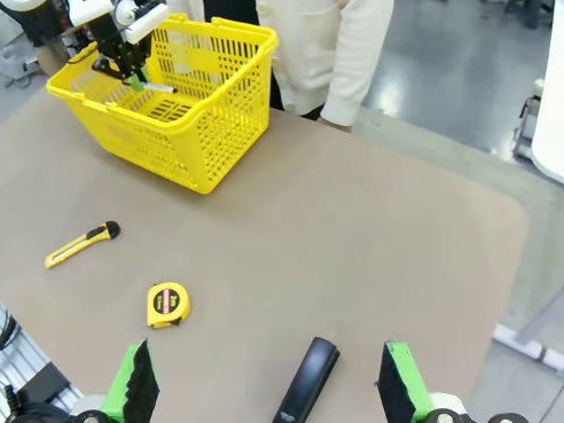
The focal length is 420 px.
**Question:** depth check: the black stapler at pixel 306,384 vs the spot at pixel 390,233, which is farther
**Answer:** spot at pixel 390,233

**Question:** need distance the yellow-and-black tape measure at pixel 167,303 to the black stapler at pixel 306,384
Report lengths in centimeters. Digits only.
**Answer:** 22.2

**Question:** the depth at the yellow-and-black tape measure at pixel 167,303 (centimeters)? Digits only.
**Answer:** 53.8

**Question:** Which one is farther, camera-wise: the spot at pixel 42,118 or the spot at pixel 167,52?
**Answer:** spot at pixel 42,118

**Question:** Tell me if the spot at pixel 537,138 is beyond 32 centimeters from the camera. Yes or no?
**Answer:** yes

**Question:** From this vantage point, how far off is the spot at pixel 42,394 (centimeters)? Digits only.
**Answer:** 61.3

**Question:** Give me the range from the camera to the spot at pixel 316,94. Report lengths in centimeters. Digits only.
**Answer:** 82.7

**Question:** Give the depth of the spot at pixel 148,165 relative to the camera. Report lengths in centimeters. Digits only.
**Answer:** 68.2

